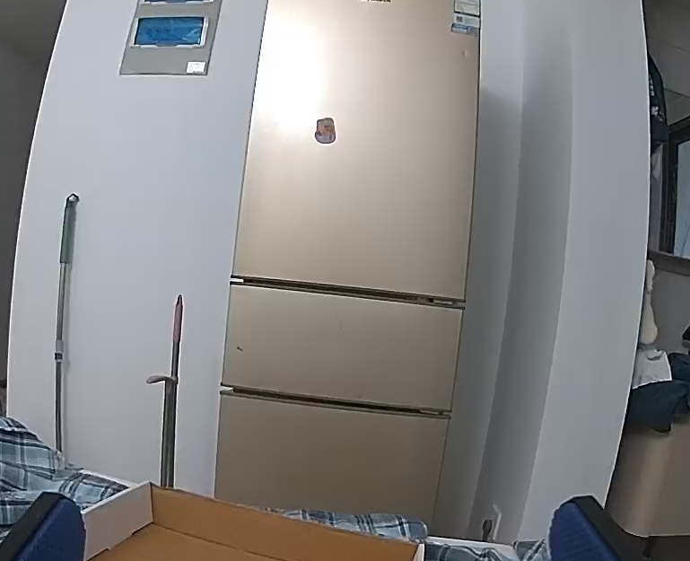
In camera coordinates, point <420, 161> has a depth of 1.21 meters.
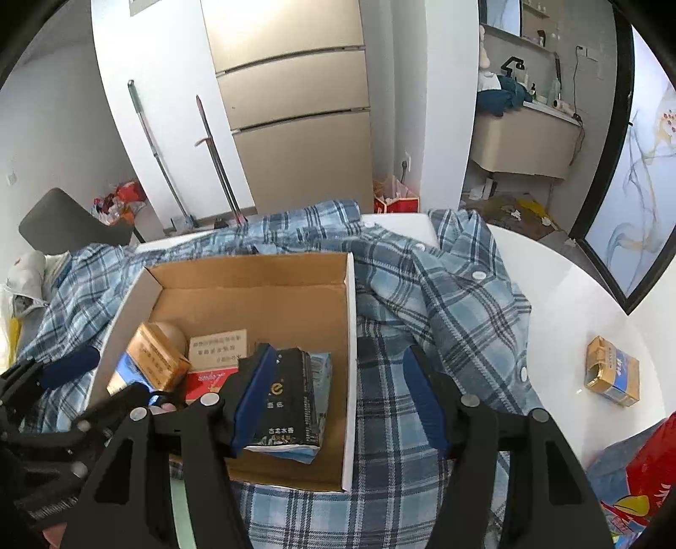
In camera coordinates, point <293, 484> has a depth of 0.12 meters.
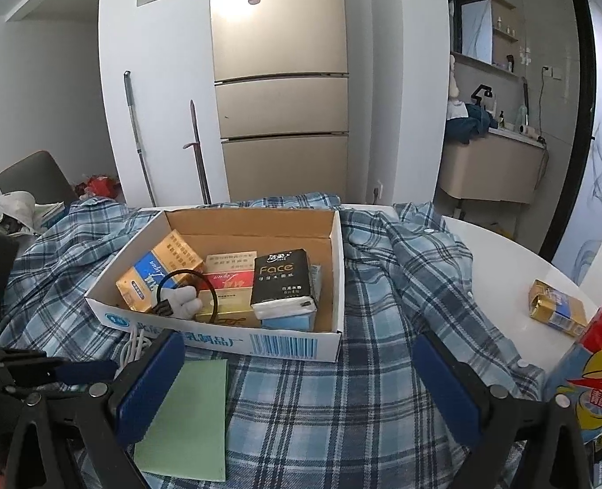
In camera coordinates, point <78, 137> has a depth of 2.09 meters.
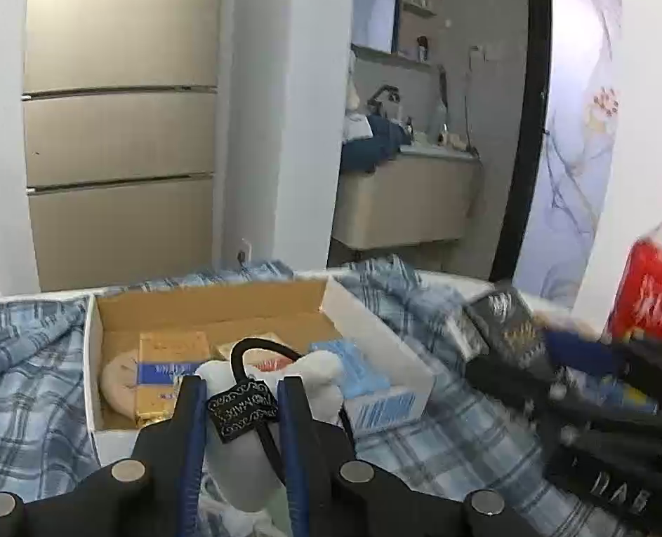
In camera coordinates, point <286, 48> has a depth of 1.24 meters.
